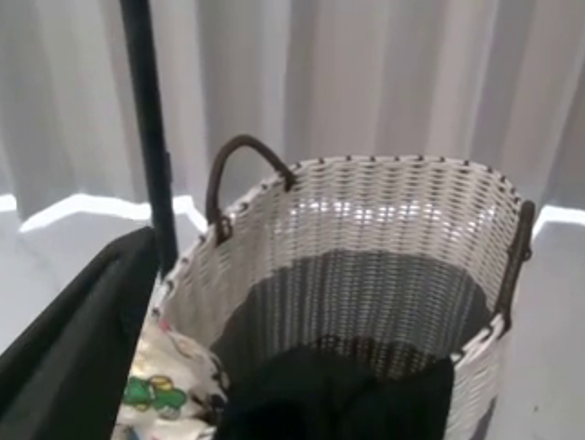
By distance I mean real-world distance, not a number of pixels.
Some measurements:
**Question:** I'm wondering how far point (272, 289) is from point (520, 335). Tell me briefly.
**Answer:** Just about 59.8 cm.

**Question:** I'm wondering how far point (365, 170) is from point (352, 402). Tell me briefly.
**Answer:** Just about 40.0 cm.

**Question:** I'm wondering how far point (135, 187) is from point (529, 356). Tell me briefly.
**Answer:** Just about 95.8 cm.

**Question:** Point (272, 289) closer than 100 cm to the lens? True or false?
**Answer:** True.

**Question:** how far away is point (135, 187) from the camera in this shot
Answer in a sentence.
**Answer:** The camera is 143.8 cm from point (135, 187).

